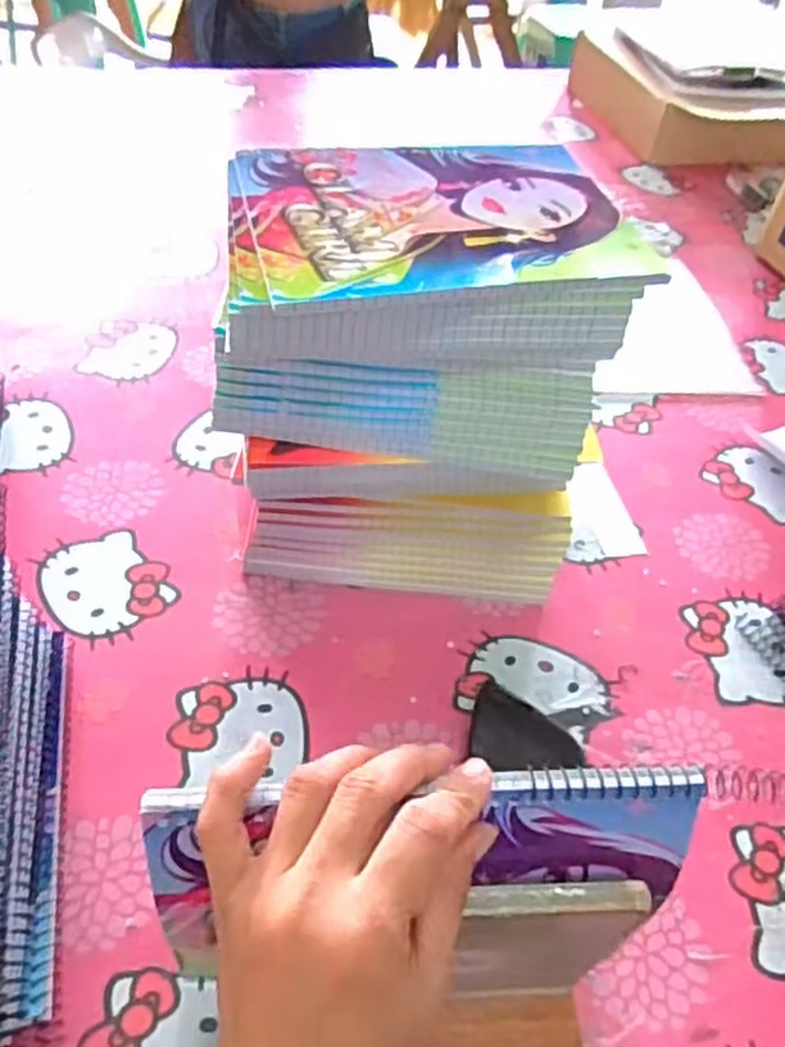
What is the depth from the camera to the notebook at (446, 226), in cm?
42.9
